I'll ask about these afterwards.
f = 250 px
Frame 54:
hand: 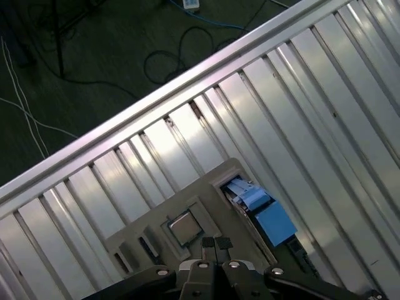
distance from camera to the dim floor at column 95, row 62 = 117.7 cm
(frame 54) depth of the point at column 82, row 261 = 33.1 cm
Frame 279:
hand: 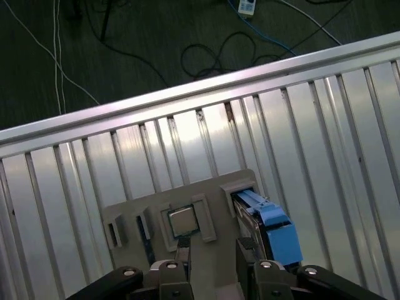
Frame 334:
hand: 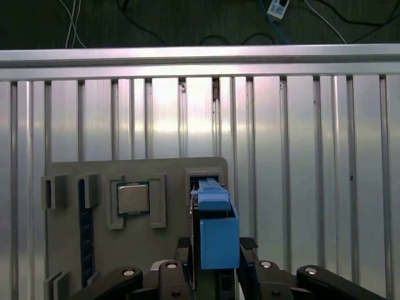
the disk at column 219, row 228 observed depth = 13.0 cm
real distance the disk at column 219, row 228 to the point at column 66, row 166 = 22.4 cm
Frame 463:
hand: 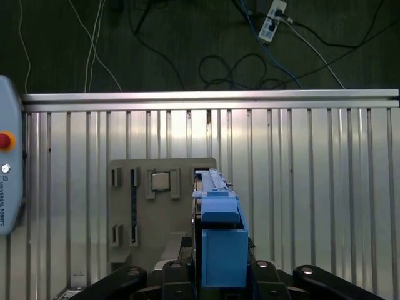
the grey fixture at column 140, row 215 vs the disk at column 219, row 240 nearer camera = the disk
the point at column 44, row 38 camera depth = 136.7 cm
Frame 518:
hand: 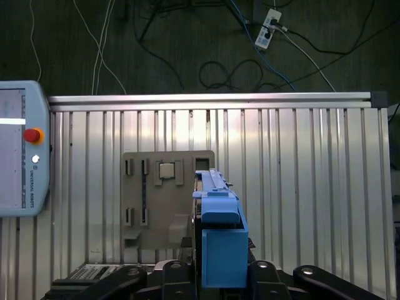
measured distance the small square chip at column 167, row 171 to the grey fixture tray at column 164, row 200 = 6.4 cm
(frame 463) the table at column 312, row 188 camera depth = 48.7 cm
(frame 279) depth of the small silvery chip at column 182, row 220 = 31.5 cm
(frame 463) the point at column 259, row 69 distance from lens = 134.3 cm
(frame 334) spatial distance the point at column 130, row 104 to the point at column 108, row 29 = 105.0 cm
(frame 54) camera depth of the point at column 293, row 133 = 34.0 cm
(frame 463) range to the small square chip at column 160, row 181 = 46.9 cm
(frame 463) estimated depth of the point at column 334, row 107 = 49.0 cm
